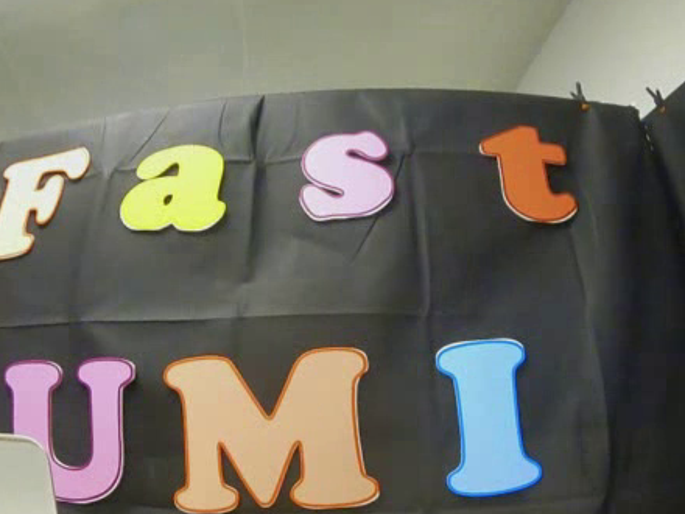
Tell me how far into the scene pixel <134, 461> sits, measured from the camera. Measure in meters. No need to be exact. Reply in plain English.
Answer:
Looks like 0.83 m.
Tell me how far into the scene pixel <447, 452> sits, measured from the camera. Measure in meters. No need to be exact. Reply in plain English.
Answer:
Looks like 0.82 m.
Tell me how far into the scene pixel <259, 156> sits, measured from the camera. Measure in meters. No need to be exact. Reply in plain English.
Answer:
Looks like 1.23 m.
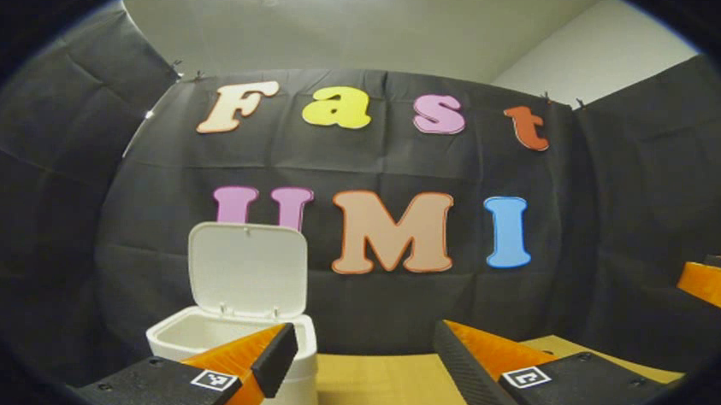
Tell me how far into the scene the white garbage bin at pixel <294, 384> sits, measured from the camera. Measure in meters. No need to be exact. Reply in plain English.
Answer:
Looks like 0.23 m.
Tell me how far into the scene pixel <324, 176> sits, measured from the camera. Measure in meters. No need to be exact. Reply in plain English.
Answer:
Looks like 0.79 m.
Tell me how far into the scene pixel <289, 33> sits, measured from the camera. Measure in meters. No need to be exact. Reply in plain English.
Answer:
Looks like 1.74 m.
